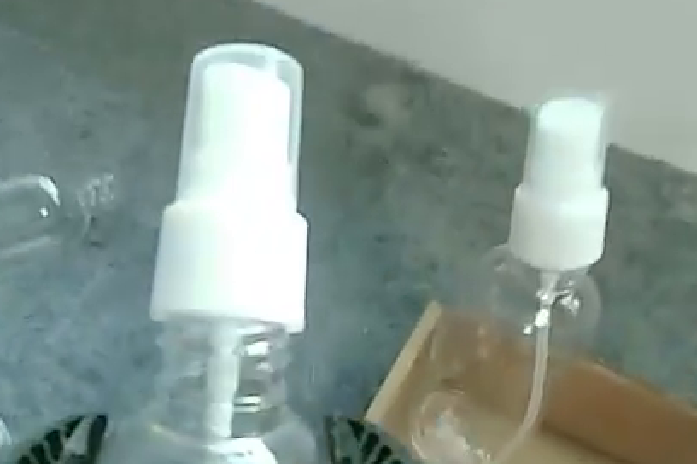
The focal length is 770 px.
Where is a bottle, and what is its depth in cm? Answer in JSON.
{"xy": [521, 314], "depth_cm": 21.5}
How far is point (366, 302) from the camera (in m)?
0.323
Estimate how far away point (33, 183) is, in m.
0.365
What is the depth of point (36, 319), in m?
0.315
